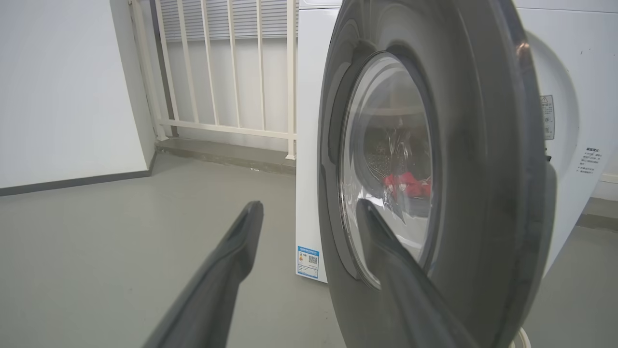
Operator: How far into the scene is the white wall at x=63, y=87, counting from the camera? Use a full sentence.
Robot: Relative to the camera, the white wall at x=63, y=87 sits at a depth of 117.1 cm.
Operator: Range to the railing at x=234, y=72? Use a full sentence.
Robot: The depth of the railing at x=234, y=72 is 146.3 cm.
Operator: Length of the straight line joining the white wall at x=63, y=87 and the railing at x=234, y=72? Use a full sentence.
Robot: The direct distance between the white wall at x=63, y=87 and the railing at x=234, y=72 works out to 90.6 cm.
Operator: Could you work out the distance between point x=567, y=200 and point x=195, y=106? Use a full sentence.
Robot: The distance of point x=567, y=200 from point x=195, y=106 is about 189.1 cm.
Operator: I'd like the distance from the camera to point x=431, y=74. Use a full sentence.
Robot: Measured from the camera, point x=431, y=74 is 13.3 cm away.
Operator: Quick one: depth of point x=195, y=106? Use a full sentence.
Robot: The distance between the lens and point x=195, y=106 is 165.9 cm.
